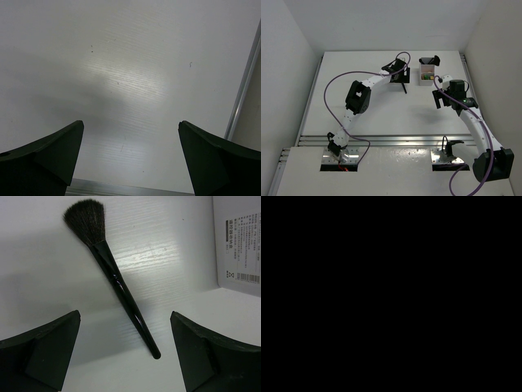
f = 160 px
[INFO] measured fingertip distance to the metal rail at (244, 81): 0.32 m
